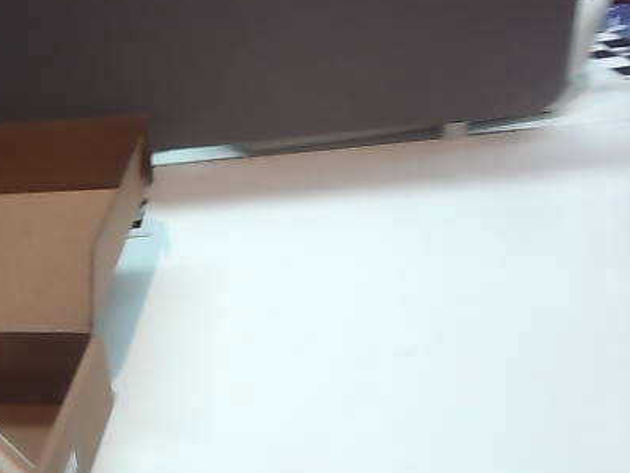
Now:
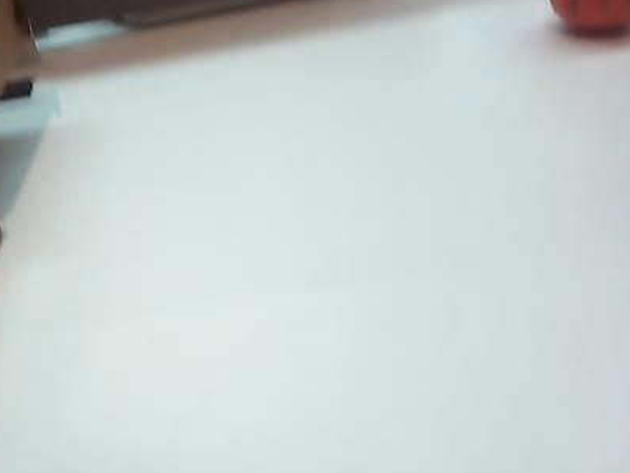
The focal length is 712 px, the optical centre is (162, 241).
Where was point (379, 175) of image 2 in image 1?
[498, 384]
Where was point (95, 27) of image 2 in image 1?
[207, 150]
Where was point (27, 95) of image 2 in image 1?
[138, 225]
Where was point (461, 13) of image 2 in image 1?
[584, 180]
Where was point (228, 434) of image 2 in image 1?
out of view
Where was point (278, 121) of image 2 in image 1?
[391, 296]
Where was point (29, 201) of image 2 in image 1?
[139, 360]
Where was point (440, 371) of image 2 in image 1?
out of view
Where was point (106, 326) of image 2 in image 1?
out of view
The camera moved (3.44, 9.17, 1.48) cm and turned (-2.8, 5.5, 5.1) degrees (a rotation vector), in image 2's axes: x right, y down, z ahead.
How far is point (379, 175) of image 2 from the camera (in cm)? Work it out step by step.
Match in image 1: (498, 384)
Lens distortion: small
Without the rotation = (498, 384) rotated by (2.8, -5.5, -5.1) degrees = (425, 317)
Disparity in y = 317 - 175 = 142 px
Pixels from centre = 317 - 241 = 76 px
Depth = (focal length * move down - pixels from centre * move ahead) / disparity = (712 * 9.17 - 76 * 1.48) / 142 = (6529.04 - 112.48) / 142 = 6416.56 / 142 = 45.2 cm
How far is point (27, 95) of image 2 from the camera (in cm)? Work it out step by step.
Match in image 1: (138, 225)
Lens distortion: small
Without the rotation = (138, 225) rotated by (2.8, -5.5, -5.1) degrees = (66, 195)
Disparity in y = 195 - 95 = 100 px
Pixels from centre = 195 - 241 = -46 px
Depth = (focal length * move down - pixels from centre * move ahead) / disparity = (712 * 9.17 - (-46) * 1.48) / 100 = (6529.04 - (-68.08)) / 100 = 6597.12 / 100 = 66.0 cm
